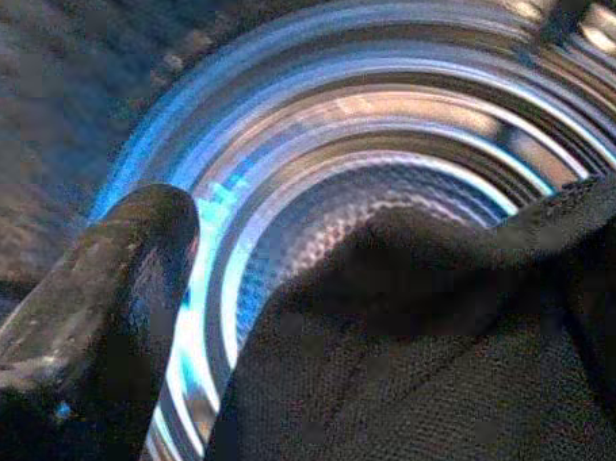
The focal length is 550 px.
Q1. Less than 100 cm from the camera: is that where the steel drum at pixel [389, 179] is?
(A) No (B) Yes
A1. (B) Yes

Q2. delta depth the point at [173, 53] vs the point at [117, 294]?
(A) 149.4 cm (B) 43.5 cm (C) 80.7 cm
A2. (B) 43.5 cm

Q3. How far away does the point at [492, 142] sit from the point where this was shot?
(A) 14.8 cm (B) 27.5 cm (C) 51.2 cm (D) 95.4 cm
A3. (C) 51.2 cm

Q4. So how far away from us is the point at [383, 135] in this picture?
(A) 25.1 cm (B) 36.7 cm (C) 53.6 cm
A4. (C) 53.6 cm

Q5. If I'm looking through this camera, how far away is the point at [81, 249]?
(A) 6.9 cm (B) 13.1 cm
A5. (A) 6.9 cm

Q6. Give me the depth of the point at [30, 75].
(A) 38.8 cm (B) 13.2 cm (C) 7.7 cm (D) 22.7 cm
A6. (A) 38.8 cm

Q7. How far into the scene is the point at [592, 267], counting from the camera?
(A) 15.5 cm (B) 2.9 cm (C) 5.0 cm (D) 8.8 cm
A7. (D) 8.8 cm

